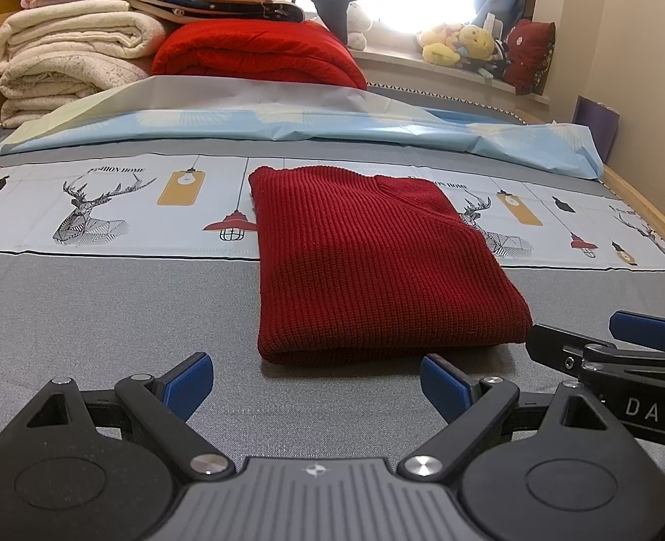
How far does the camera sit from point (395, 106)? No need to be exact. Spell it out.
Ninety-one centimetres
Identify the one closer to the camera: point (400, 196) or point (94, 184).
Point (400, 196)
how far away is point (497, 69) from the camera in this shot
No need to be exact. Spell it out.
One hundred thirty-five centimetres
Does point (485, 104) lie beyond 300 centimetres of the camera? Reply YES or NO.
NO
